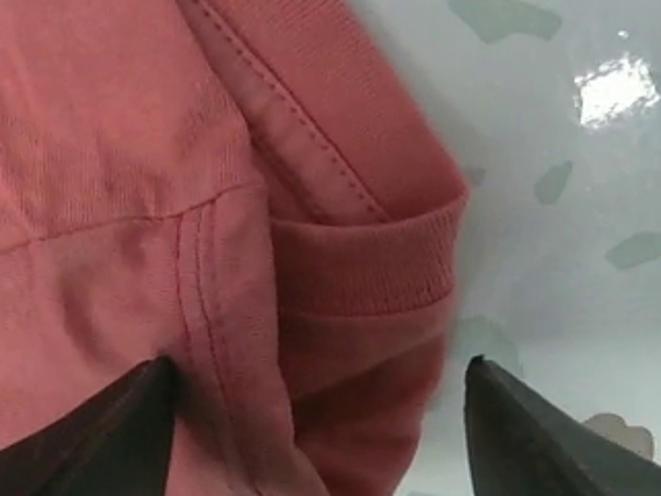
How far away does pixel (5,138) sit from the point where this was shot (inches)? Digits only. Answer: 5.8
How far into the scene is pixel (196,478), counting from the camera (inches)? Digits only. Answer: 6.2
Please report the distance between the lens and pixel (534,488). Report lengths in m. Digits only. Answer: 0.102
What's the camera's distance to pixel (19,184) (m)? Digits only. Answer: 0.149
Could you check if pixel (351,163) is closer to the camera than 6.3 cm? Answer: No.
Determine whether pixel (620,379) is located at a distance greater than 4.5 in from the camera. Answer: Yes.
